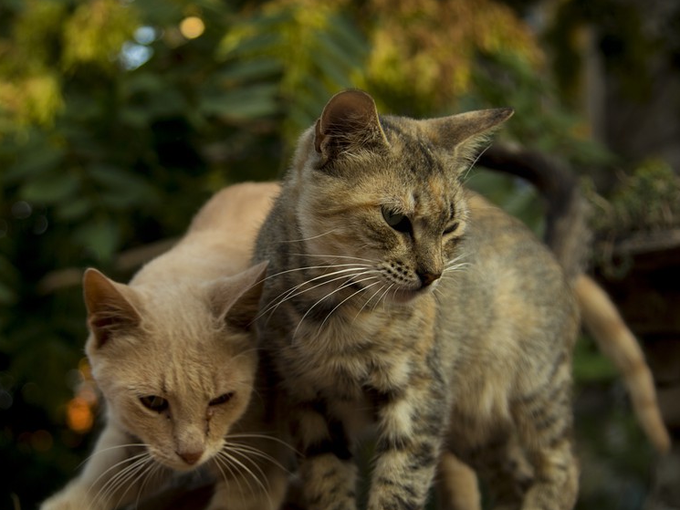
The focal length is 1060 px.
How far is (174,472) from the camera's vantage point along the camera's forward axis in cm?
314

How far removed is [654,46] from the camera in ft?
24.4

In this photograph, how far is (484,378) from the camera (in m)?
3.46

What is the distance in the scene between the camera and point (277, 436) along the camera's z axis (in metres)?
3.11

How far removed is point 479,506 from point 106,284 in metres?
2.00

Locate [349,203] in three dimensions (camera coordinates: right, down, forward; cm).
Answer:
(2, -14, 281)

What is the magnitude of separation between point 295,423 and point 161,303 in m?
0.52

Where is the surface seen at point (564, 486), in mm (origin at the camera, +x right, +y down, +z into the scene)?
(765, 790, 3607)

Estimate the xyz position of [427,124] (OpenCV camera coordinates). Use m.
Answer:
(0.26, -0.39, 3.13)

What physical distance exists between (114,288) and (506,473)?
170 centimetres

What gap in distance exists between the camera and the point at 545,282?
3.65 meters

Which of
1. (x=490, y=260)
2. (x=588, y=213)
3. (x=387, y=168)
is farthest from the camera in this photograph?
(x=588, y=213)

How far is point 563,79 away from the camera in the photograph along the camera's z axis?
7681mm

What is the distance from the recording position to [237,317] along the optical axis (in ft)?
9.47

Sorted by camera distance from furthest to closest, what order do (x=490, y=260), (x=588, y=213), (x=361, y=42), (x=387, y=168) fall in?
(x=361, y=42) → (x=588, y=213) → (x=490, y=260) → (x=387, y=168)

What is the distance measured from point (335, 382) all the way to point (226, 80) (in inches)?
83.9

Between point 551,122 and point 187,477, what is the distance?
9.82ft

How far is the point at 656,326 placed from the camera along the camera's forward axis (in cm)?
446

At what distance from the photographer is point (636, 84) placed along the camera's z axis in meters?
7.40

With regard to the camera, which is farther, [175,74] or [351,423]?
[175,74]

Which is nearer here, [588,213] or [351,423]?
[351,423]

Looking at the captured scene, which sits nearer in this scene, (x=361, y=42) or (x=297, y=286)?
(x=297, y=286)

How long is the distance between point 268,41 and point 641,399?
2176mm
